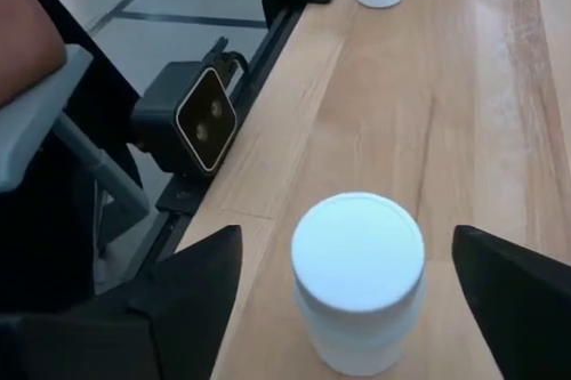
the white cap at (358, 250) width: 35 mm
